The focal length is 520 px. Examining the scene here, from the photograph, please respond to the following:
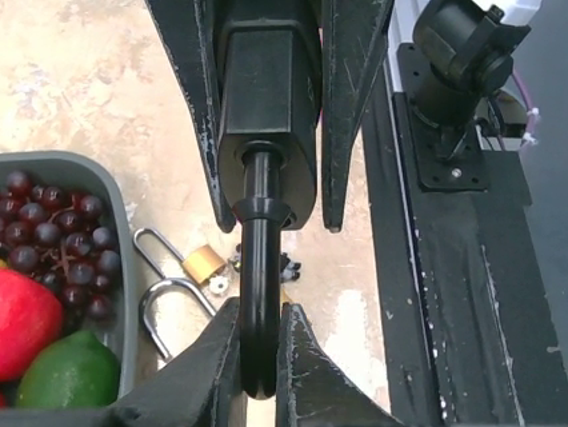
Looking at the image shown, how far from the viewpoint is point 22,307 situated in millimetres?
351

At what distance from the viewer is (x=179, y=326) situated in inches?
16.77

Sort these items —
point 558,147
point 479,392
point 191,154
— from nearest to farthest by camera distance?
point 479,392, point 191,154, point 558,147

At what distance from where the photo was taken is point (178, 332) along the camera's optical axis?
1.388 ft

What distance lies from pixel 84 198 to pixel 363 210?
0.818 feet

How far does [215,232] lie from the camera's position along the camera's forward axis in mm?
473

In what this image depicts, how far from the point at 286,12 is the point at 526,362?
399mm

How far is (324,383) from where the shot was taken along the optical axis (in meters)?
0.086

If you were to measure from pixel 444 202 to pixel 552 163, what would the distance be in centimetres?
13.4

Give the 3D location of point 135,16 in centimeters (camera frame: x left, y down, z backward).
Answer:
(17.1, -22.6, -60.4)

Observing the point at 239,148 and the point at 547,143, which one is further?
the point at 547,143

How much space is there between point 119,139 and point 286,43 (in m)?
0.421

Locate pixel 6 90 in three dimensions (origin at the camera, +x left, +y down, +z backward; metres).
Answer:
(0.283, -0.125, -0.534)

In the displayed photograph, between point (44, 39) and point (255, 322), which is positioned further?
point (44, 39)

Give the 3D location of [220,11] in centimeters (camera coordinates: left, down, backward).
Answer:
(1.7, -5.3, -13.8)

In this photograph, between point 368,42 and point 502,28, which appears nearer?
point 368,42

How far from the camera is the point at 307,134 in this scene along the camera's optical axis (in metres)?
0.126

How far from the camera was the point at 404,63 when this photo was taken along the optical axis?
58.9 centimetres

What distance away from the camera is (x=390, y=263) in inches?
18.73

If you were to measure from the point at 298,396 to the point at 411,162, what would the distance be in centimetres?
47.2

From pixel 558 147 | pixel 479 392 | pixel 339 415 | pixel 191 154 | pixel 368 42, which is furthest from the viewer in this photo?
pixel 558 147

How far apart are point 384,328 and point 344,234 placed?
0.309 ft

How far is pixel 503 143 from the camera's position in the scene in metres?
0.545
